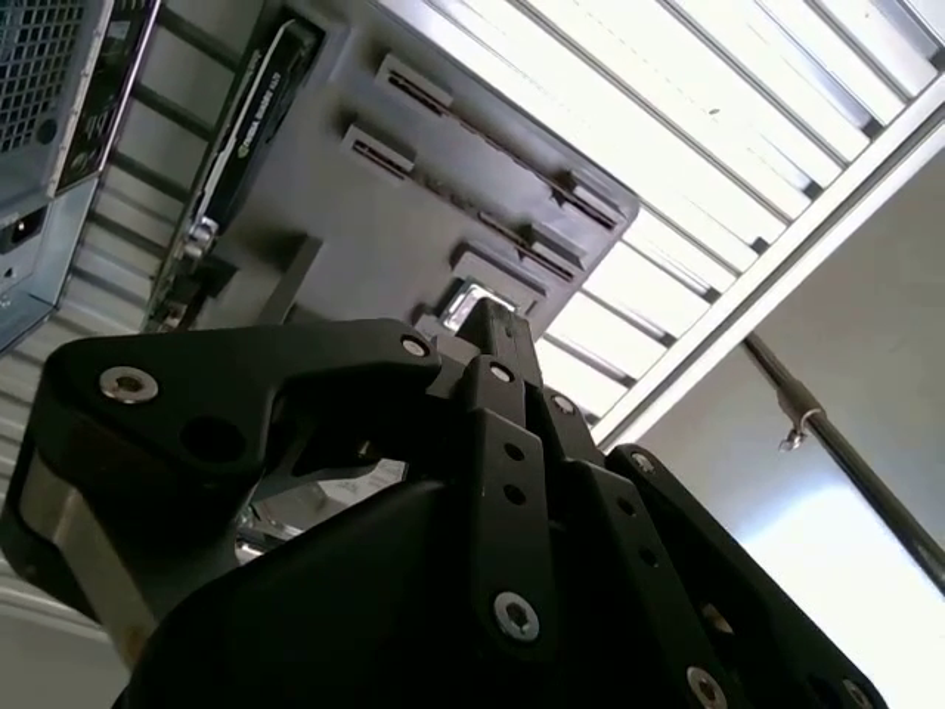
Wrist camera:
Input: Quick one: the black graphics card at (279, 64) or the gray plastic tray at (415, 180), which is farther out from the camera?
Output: The gray plastic tray
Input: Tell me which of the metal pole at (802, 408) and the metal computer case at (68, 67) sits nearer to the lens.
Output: The metal computer case
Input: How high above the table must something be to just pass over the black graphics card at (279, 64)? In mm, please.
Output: 81 mm
